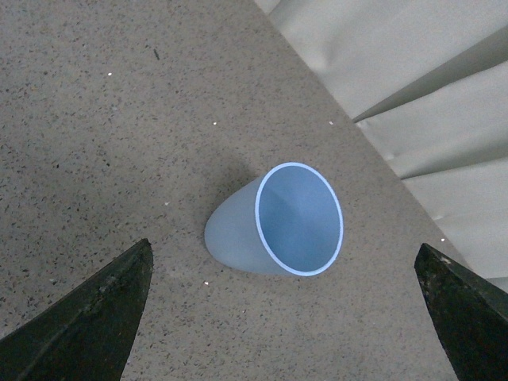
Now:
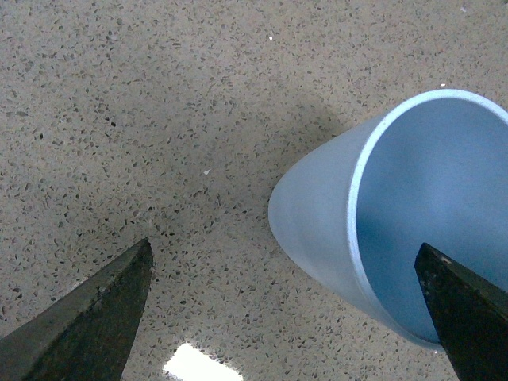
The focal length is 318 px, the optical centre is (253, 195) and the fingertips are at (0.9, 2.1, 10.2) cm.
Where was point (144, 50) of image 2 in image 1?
[134, 119]
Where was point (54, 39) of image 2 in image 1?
[74, 103]
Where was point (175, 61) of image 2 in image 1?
[153, 129]
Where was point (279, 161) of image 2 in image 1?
[214, 202]
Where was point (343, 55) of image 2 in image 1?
[258, 140]
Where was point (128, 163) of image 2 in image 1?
[115, 191]
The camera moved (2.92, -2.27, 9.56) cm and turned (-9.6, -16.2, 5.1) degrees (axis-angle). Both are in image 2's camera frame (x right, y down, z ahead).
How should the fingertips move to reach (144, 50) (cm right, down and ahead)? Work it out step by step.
In image 1: (134, 119)
Lens distortion: small
With the camera's turn undone = (134, 119) rotated by (9.6, 16.2, -5.1) degrees = (217, 74)
Disparity in x = 217 - 144 = 73 px
Pixels from centre = 217 - 253 = -36 px
Depth = (focal length * move right - pixels from centre * move ahead) / disparity = (318 * 2.92 - (-36) * 9.56) / 73 = (928.56 - (-344.16)) / 73 = 1272.72 / 73 = 17.4 cm
Right of the camera = (x - centre x) * depth / focal length = (144 - 253) * 17.4 / 318 = -6.0 cm
Down from the camera = (y - centre y) * depth / focal length = (50 - 195) * 17.4 / 318 = -7.9 cm
From the fingertips = (right, down, depth) - fingertips = (-6.0, -7.9, 17.4) - (0.9, 2.1, 10.2) = (-6.9, -10.0, 7.2) cm
Between the fingers? no
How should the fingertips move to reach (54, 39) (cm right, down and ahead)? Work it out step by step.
In image 1: (74, 103)
Lens distortion: small
With the camera's turn undone = (74, 103) rotated by (9.6, 16.2, -5.1) degrees = (163, 68)
Disparity in x = 163 - 54 = 109 px
Pixels from centre = 163 - 253 = -90 px
Depth = (focal length * move right - pixels from centre * move ahead) / disparity = (318 * 2.92 - (-90) * 9.56) / 109 = (928.56 - (-860.4)) / 109 = 1788.96 / 109 = 16.4 cm
Right of the camera: about -10.4 cm
Down from the camera: about -8.2 cm
From the fingertips = (right, down, depth) - fingertips = (-10.4, -8.2, 16.4) - (0.9, 2.1, 10.2) = (-11.3, -10.3, 6.2) cm
Between the fingers? no
